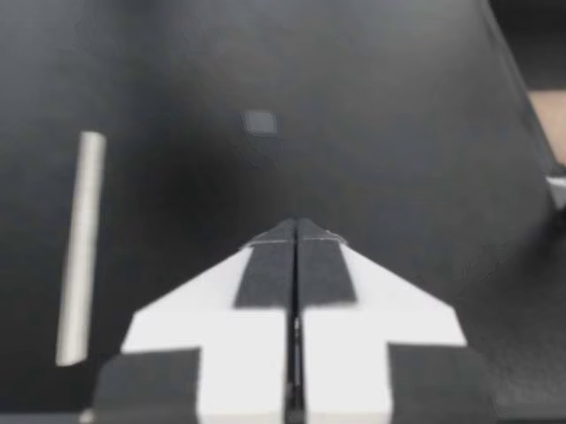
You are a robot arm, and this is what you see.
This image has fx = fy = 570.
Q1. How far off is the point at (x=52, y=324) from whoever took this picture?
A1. I'd estimate 27.7 centimeters.

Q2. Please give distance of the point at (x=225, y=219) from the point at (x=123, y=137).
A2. Approximately 8.3 centimeters.

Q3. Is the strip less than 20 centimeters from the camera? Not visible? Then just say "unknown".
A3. nope

